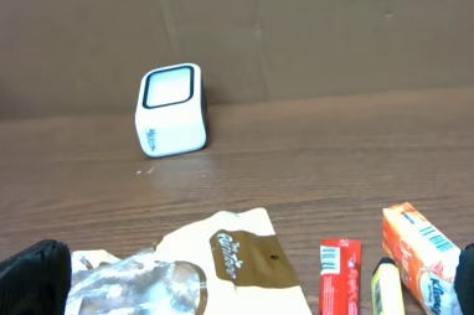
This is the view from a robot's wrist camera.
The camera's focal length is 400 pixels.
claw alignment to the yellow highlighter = right by 8.3 centimeters, down by 14.9 centimeters
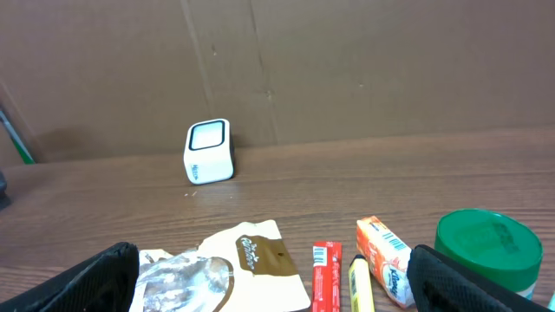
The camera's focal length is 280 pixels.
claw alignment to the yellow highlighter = right by 8.2 centimeters, down by 14.9 centimeters
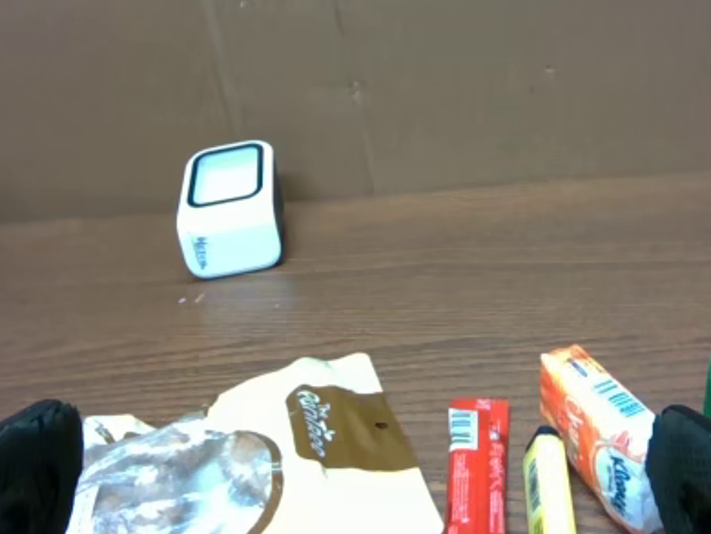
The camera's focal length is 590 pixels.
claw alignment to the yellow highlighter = right by 8.2 centimeters, down by 14.9 centimeters
